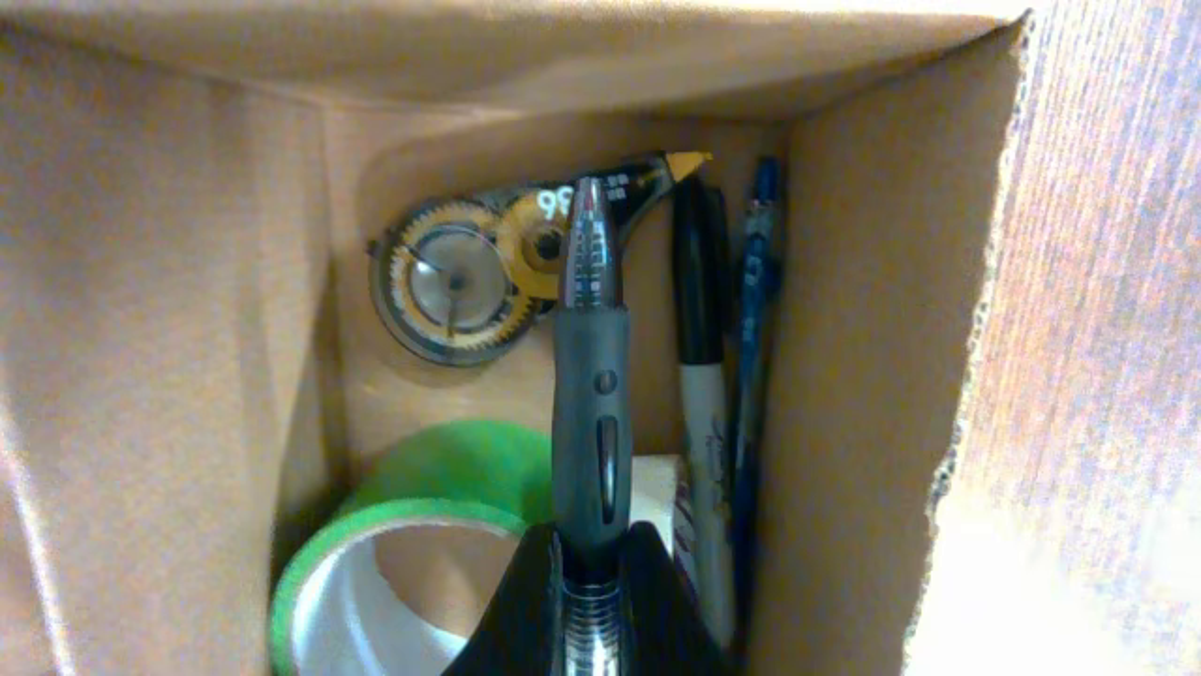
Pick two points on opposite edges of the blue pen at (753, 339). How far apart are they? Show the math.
True span ≈ 12.8 cm
Edge pixels: (735, 591), (766, 159)
Apparent span = sqrt((766 - 735)^2 + (591 - 159)^2) = 433 px
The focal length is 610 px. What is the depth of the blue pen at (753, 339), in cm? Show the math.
Depth = focal length * true span / apparent span = 610 * 12.8 / 433 = 18.0 cm
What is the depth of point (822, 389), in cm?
13.4
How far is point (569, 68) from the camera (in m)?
0.106
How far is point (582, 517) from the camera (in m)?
0.082
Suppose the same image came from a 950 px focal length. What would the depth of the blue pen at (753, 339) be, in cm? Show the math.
Depth = focal length * true span / apparent span = 950 * 12.8 / 433 = 28.1 cm
